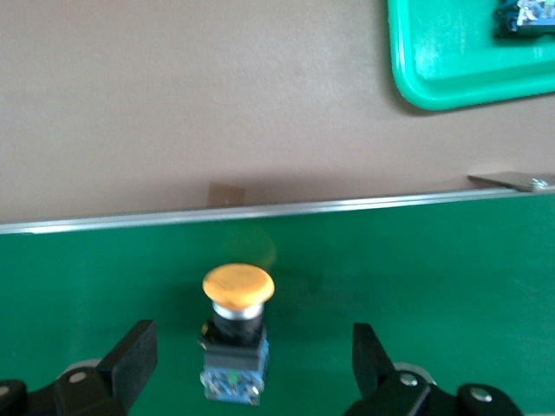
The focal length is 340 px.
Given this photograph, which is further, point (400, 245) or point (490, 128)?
point (490, 128)

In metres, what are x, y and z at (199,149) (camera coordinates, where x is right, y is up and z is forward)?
(-0.063, 0.047, 0.262)

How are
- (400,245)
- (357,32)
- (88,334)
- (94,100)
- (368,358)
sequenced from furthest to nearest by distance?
(94,100) > (357,32) > (88,334) > (400,245) > (368,358)

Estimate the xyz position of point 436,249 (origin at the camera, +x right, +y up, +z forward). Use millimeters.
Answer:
(92, -23, 196)

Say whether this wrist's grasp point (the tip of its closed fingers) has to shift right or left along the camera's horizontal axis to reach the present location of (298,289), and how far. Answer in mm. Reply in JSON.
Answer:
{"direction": "right", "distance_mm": 22}

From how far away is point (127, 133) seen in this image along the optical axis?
0.262 m

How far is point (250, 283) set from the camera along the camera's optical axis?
181mm

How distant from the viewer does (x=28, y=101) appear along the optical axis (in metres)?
0.260

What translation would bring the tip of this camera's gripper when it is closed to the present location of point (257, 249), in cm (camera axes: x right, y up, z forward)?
(-0.3, 3.6, 3.6)

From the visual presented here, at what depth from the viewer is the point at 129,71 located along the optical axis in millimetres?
252

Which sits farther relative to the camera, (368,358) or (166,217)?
(166,217)

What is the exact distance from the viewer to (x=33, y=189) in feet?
0.905

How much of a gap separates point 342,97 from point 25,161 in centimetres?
25.8

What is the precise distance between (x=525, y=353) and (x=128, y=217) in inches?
10.23

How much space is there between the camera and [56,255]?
206mm

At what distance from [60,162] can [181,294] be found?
160 mm

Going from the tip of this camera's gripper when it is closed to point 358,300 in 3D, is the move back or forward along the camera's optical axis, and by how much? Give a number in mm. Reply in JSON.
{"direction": "forward", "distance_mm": 40}

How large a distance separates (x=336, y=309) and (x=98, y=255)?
0.493 feet

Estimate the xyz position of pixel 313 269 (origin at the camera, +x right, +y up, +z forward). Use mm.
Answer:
(20, -36, 201)

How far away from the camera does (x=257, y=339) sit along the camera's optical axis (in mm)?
178

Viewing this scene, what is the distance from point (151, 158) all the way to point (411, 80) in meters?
0.200

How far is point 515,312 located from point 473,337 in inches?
1.13

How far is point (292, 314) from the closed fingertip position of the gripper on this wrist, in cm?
4.8

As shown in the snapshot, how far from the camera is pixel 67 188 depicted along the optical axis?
27.4 centimetres

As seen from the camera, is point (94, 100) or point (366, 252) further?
point (94, 100)

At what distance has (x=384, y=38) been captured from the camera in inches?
9.34

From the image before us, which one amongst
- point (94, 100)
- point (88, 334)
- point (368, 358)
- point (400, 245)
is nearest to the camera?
point (368, 358)
